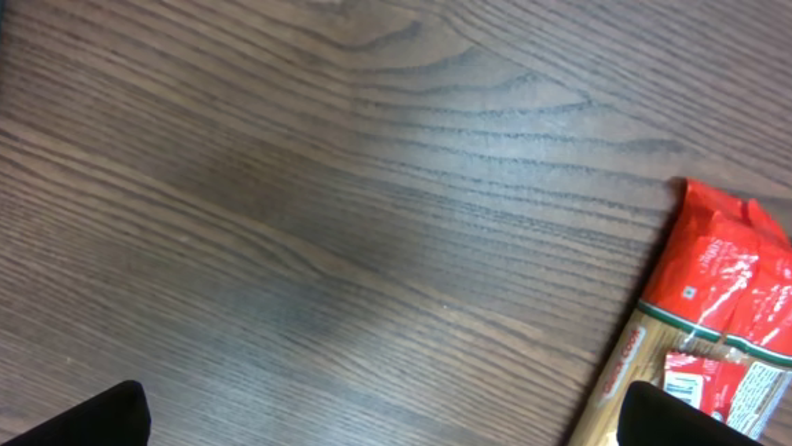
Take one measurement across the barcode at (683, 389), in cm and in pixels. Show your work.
Physical span ≈ 1.7 cm
Opposite edges: (665, 387), (702, 392)
Span in pixels = √((702 - 665)² + (392 - 387)²) = 37 px
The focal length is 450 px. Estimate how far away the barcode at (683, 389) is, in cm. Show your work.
Depth = focal length · physical span / span in pixels = 450 · 1.7 / 37 = 20.7 cm
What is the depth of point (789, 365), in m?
0.215
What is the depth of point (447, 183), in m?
0.231
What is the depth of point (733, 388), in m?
0.214
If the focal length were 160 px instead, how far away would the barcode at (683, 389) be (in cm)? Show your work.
Depth = focal length · physical span / span in pixels = 160 · 1.7 / 37 = 7.4 cm
